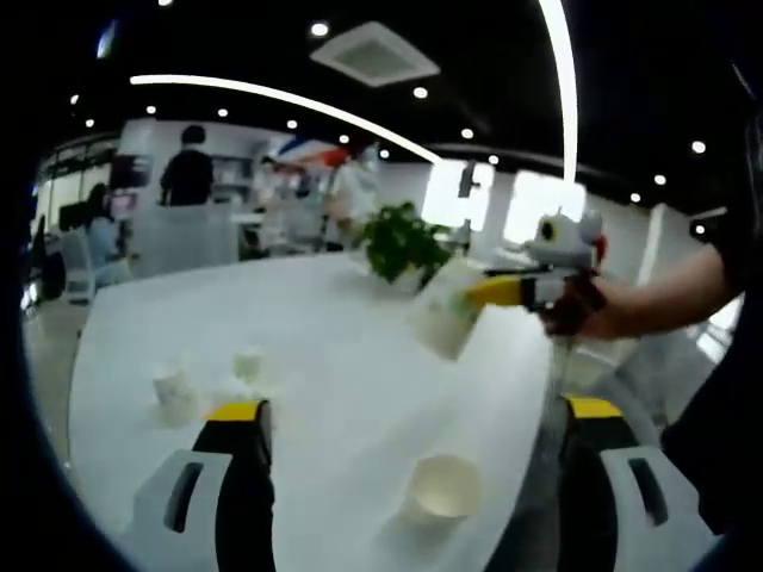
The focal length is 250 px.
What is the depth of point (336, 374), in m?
0.443
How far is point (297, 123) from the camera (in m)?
3.927
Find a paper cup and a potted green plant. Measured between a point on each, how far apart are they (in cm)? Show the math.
Paper cup: at (444, 493), depth: about 17.4 cm
Potted green plant: at (398, 241), depth: about 78.1 cm
Difference across the image: about 34.7 cm
Depth difference = 78.1 - 17.4 = 60.7 cm
Straight-line distance = sqrt(difference across the image^2 + depth difference^2) = sqrt(34.7^2 + 60.7^2) = 69.9 cm
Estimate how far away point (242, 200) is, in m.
3.669
